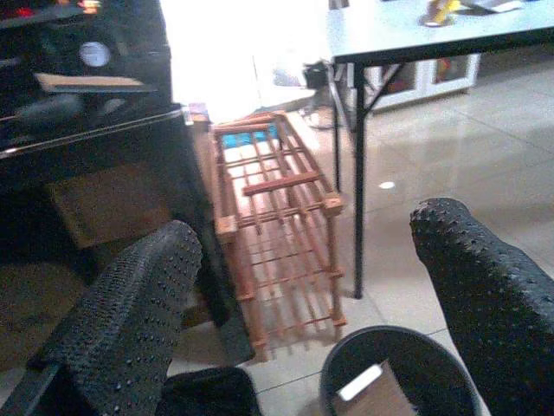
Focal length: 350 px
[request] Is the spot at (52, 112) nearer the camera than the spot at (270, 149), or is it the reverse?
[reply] spot at (52, 112)
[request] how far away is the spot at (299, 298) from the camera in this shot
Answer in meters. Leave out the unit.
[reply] 1.045
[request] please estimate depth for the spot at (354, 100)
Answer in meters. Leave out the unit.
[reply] 0.721
